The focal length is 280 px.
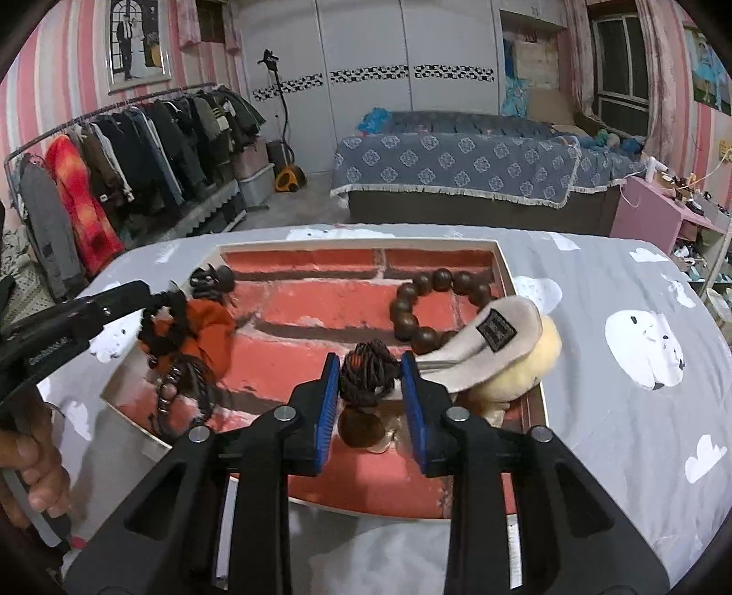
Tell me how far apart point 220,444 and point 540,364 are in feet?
0.468

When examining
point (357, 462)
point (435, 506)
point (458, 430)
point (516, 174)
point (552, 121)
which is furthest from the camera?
point (552, 121)

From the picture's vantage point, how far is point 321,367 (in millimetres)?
205

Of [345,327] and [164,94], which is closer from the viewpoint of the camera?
[345,327]

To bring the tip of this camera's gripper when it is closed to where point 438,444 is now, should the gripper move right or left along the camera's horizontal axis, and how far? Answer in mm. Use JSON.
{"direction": "right", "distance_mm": 18}

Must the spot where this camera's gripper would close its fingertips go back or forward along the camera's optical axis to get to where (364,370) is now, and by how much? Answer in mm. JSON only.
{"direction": "back", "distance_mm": 20}

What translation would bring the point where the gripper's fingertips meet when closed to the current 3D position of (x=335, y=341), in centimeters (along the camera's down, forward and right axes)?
(0.4, 9.6, -2.6)

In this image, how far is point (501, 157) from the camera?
3.708ft

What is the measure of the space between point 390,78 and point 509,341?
3.321 meters

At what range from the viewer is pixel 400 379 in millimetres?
112

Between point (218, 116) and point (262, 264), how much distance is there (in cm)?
208.2

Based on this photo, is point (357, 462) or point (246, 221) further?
point (246, 221)

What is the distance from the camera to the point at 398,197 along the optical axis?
4.386 ft

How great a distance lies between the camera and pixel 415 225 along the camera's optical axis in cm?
36.3

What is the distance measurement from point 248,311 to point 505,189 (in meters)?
1.361

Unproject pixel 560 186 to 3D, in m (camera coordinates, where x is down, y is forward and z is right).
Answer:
(-0.544, 1.144, 1.015)

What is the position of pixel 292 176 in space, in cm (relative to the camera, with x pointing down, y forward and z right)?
(-122.7, 279.4, -78.1)

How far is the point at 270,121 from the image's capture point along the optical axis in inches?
112.83

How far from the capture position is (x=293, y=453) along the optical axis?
0.061m

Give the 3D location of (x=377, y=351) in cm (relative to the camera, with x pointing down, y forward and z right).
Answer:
(2.6, 11.9, 0.5)

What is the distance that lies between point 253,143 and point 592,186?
106.90 inches

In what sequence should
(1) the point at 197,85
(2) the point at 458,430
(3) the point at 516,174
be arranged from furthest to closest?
(1) the point at 197,85, (3) the point at 516,174, (2) the point at 458,430

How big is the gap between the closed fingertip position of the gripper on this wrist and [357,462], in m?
0.067

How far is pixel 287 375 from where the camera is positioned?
202 mm

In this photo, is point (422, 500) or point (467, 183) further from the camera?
point (467, 183)

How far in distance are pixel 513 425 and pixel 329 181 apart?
313.7cm

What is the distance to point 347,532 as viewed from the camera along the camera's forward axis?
0.366ft
